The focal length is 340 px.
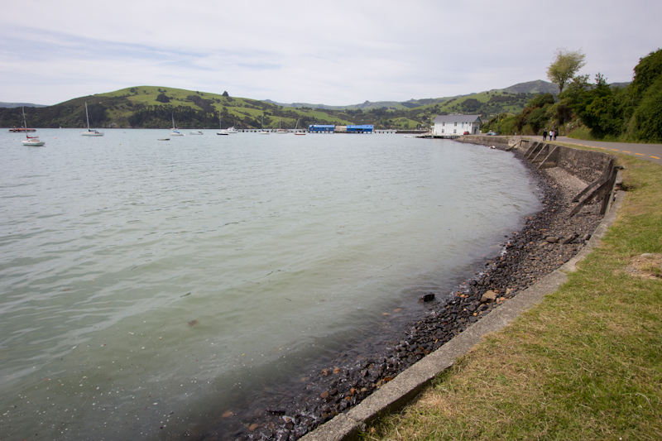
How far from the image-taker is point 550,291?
20.6ft

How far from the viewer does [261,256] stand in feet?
38.8

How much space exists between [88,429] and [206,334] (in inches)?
102

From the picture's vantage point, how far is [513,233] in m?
14.2

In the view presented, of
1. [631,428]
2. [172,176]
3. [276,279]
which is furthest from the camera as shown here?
[172,176]

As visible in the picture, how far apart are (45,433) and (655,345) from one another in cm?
826

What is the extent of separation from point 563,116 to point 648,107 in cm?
3665

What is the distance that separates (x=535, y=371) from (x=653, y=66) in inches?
1639

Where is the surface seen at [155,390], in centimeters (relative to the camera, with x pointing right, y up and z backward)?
(-289, -280, -567)

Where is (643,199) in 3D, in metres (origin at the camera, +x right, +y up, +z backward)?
(10.69, 0.71, -11.76)

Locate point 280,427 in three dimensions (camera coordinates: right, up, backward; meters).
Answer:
(-0.69, -2.87, -4.76)

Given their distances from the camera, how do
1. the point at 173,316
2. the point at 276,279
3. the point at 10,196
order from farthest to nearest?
the point at 10,196 > the point at 276,279 > the point at 173,316

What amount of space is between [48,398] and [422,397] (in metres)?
5.84

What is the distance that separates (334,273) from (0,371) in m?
7.46

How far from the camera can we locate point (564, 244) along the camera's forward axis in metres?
11.4

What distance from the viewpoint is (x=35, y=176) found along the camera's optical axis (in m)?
29.7

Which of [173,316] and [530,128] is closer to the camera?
[173,316]

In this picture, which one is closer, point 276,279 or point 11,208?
point 276,279

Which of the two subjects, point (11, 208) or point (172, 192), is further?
point (172, 192)

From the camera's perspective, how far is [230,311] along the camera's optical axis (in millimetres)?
8250

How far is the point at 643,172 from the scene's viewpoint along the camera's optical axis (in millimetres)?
15797

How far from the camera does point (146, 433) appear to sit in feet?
15.9

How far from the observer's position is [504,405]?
363 centimetres
